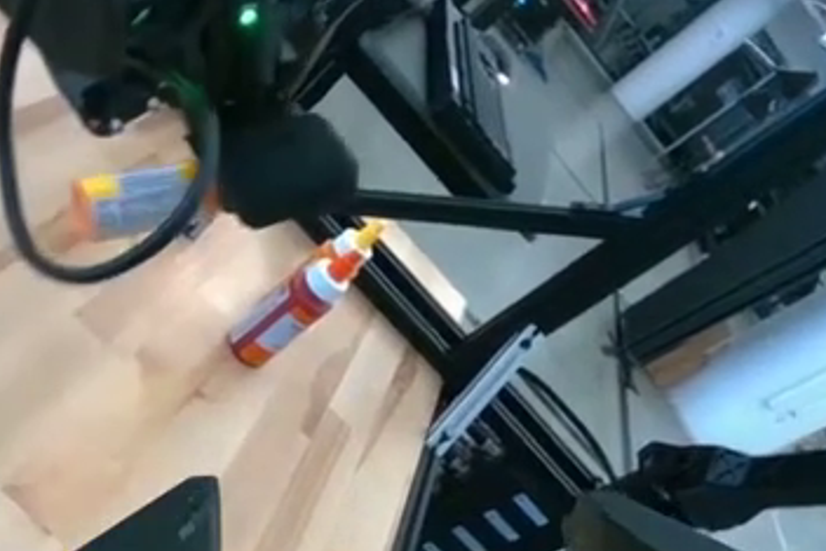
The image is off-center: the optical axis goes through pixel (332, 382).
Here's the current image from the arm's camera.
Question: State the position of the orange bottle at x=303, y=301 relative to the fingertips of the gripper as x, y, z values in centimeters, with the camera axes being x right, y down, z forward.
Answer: -2.9, -7.5, 39.6

